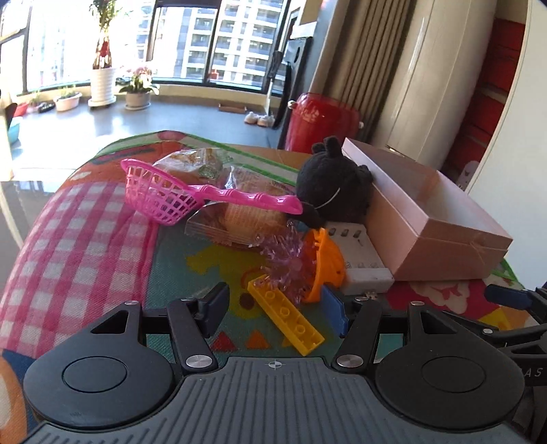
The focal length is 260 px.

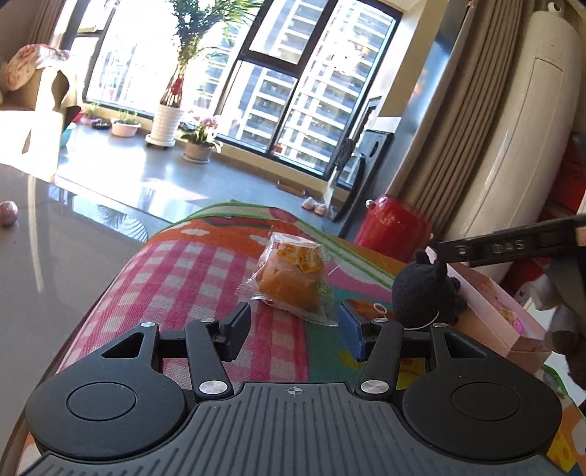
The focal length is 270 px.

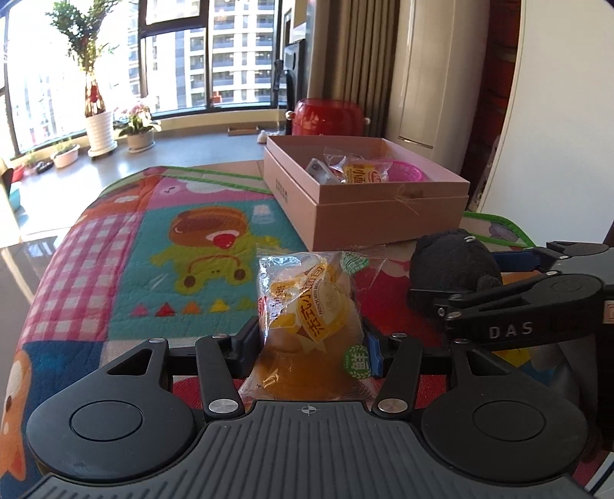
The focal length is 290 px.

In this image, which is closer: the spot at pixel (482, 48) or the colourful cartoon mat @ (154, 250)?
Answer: colourful cartoon mat @ (154, 250)
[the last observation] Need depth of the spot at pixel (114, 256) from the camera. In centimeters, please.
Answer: 25.4
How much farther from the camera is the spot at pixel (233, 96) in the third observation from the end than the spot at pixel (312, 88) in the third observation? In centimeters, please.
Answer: 138.1
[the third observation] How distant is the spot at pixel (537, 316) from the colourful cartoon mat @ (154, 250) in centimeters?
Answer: 31.3
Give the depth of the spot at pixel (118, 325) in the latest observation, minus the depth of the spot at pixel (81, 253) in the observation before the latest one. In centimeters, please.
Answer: -13.1
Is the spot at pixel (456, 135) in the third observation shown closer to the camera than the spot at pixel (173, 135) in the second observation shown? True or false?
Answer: true
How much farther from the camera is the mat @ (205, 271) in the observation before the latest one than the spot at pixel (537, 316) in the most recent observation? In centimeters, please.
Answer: 13.9
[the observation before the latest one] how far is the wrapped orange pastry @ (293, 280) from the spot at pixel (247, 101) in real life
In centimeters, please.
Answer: 275.5
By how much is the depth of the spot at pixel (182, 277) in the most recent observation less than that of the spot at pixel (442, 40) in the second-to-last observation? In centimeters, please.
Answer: 70.3
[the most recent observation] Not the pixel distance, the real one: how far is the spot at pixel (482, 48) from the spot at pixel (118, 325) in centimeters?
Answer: 120.4
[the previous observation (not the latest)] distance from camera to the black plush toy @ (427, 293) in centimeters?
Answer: 24.8
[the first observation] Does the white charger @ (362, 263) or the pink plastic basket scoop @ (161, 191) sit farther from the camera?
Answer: white charger
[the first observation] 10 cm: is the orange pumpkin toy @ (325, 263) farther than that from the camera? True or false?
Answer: true
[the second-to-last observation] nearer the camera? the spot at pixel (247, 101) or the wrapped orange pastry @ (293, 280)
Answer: wrapped orange pastry @ (293, 280)
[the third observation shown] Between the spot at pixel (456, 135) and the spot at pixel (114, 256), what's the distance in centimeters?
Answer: 105.0
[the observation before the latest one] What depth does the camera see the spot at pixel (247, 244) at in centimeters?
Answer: 29.7
